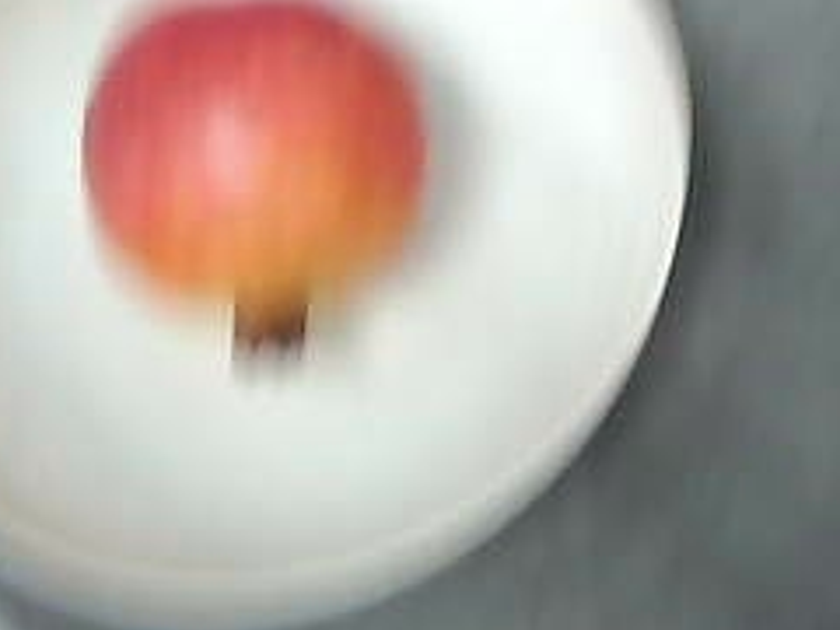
The way the red fruit located at (253, 124) must go, vertically in the frame, to land at the white plate located at (159, 484) is down.
With the camera unmoved, the horizontal direction the red fruit located at (253, 124) must move in to be centred is right.
